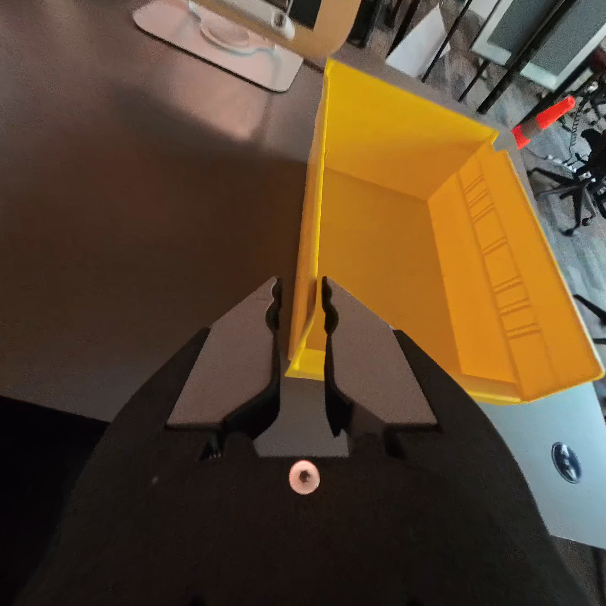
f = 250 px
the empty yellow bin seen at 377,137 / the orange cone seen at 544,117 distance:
142.4 centimetres
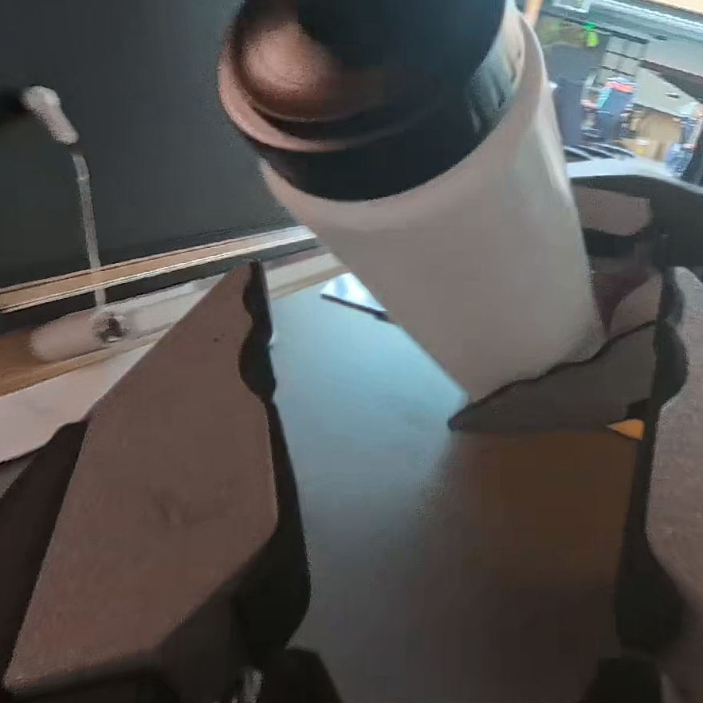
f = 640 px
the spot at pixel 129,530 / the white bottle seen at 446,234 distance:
8.8 centimetres
